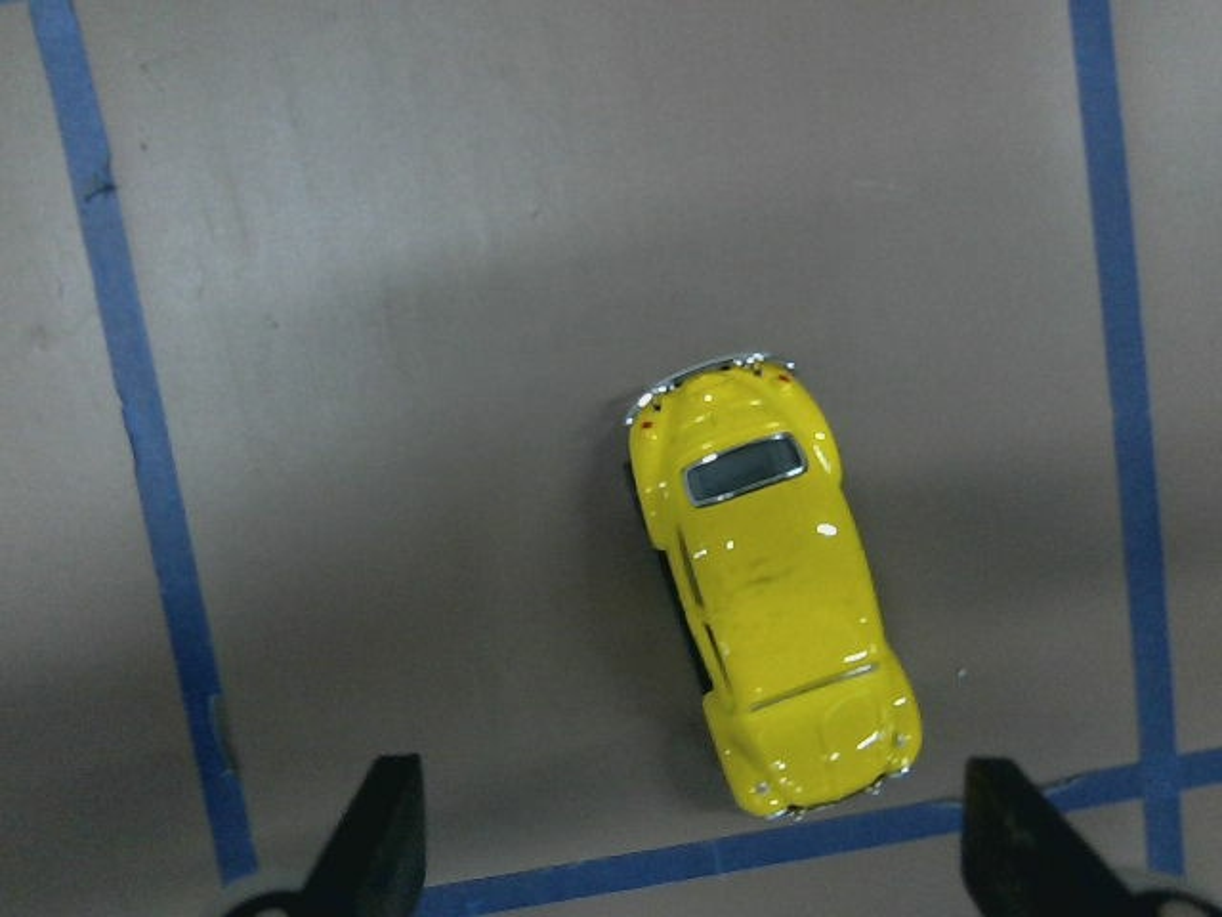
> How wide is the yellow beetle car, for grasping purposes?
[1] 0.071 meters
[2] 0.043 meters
[2] 0.043 meters
